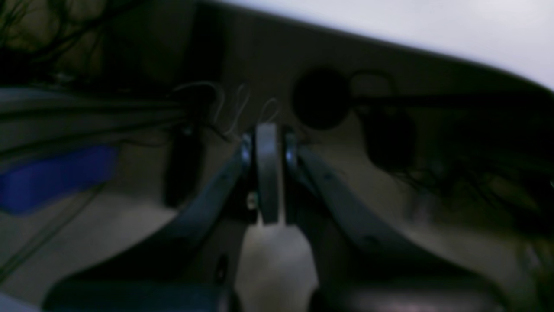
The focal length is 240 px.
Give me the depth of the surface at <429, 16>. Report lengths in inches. about 6.4 inches
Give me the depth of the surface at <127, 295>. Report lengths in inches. about 1.4 inches
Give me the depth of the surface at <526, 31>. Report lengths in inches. about 6.9 inches
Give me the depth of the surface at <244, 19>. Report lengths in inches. about 14.1 inches
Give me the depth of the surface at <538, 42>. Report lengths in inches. about 7.1 inches
